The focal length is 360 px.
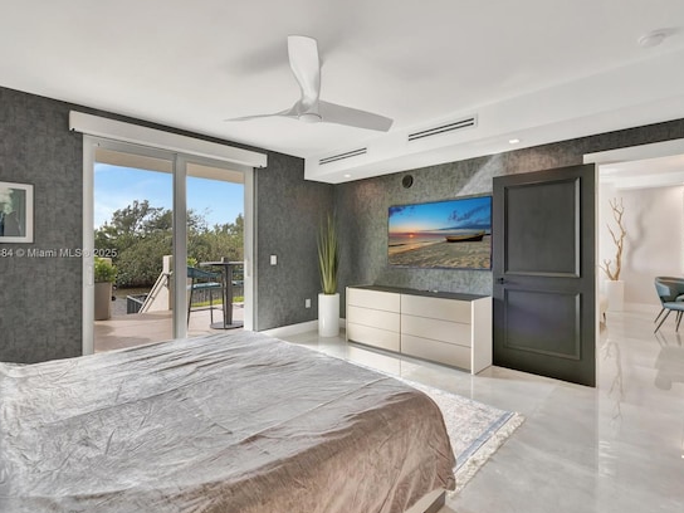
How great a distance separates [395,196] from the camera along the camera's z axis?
4.96 m

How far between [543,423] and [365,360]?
6.51 feet

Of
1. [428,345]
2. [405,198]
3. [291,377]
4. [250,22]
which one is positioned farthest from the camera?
[405,198]

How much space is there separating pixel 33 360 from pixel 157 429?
2.76 metres

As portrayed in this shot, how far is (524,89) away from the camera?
294cm

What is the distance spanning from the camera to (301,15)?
206 cm

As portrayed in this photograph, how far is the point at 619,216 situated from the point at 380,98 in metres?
6.29

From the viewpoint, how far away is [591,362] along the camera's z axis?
124 inches

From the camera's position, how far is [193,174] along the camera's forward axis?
4.29 meters

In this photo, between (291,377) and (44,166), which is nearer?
(291,377)

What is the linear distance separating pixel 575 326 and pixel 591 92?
2010 mm

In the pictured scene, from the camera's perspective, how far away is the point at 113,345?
12.3 ft

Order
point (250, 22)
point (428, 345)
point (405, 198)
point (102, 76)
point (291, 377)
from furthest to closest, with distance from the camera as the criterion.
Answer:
1. point (405, 198)
2. point (428, 345)
3. point (102, 76)
4. point (250, 22)
5. point (291, 377)

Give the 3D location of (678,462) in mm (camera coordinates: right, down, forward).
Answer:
(1987, 1212, 2025)

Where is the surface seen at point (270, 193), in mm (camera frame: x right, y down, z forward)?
(-959, -873, 4969)

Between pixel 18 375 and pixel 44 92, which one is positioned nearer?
pixel 18 375

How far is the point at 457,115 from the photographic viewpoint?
3493mm

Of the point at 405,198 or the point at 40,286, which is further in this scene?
the point at 405,198

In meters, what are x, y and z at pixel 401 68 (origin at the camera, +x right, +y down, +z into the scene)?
(0.45, -1.40, 2.64)

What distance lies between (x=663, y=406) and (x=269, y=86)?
4077mm

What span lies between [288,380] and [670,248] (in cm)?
769

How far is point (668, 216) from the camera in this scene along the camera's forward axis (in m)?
6.23

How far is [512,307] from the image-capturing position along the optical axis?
145 inches
